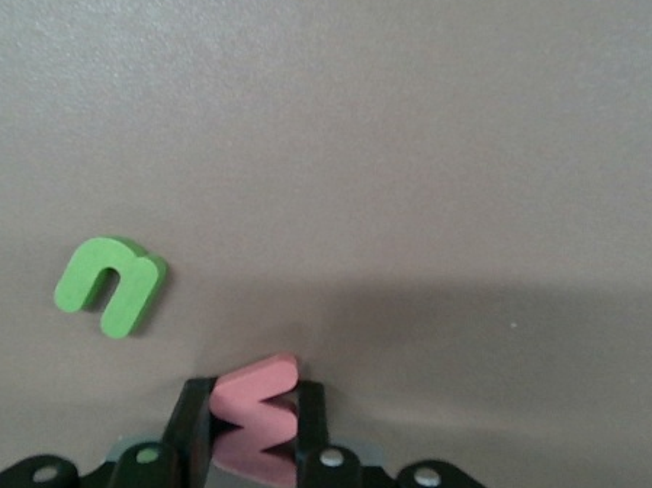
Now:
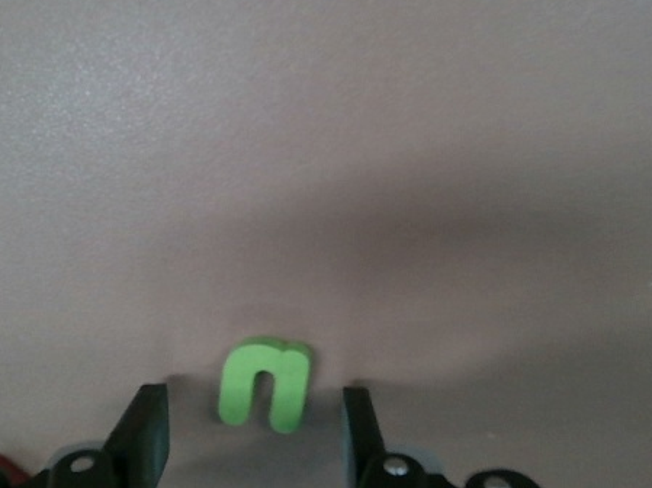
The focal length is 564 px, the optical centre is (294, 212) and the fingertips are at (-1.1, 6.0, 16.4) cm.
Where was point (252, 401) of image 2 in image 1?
[90, 294]
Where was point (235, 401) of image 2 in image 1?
[74, 289]
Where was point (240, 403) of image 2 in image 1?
[78, 291]
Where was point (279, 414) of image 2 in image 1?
[112, 315]
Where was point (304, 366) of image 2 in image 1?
[152, 278]
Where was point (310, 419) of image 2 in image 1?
[142, 334]
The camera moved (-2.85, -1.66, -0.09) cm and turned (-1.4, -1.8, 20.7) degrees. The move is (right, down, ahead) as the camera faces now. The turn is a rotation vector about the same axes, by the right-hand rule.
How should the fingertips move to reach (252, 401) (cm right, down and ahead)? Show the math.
Same point in image 1: (90, 294)
Lens distortion: small
Corrected for the turn = (90, 294) rotated by (1.4, 1.8, -20.7) degrees = (149, 342)
Parallax in x = 149 − 252 = -103 px
Pixels from centre = 149 − 294 = -145 px
Depth = (focal length × move right − pixels from centre × move ahead) / parallax = (564 × (-2.85) − (-145) × (-0.09)) / (-103) = (-1607.4 − 13.05) / (-103) = -1620.45 / (-103) = 15.7 cm
Right of the camera = (x − centre x) × depth / focal length = (252 − 294) × 15.7 / 564 = -1.2 cm
Down from the camera = (y − centre y) × depth / focal length = (401 − 212) × 15.7 / 564 = 5.3 cm
From the fingertips = (right, down, depth) − fingertips = (-1.2, 5.3, 15.7) − (-1.1, 6.0, 16.4) = (-0.1, -0.7, -0.7) cm
Would the fingertips close on that exact spot? yes
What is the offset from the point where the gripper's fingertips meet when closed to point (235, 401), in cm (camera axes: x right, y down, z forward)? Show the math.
Same point in image 1: (74, 289)
Lens distortion: small
Corrected for the turn = (74, 289) rotated by (1.4, 1.8, -20.7) degrees = (133, 343)
Parallax in x = 133 − 235 = -102 px
Pixels from centre = 133 − 294 = -161 px
Depth = (focal length × move right − pixels from centre × move ahead) / parallax = (564 × (-2.85) − (-161) × (-0.09)) / (-102) = (-1607.4 − 14.49) / (-102) = -1621.89 / (-102) = 15.9 cm
Right of the camera = (x − centre x) × depth / focal length = (235 − 294) × 15.9 / 564 = -1.7 cm
Down from the camera = (y − centre y) × depth / focal length = (401 − 212) × 15.9 / 564 = 5.3 cm
From the fingertips = (right, down, depth) − fingertips = (-1.7, 5.3, 15.9) − (-1.1, 6.0, 16.4) = (-0.6, -0.7, -0.5) cm
Would the fingertips close on that exact spot? yes
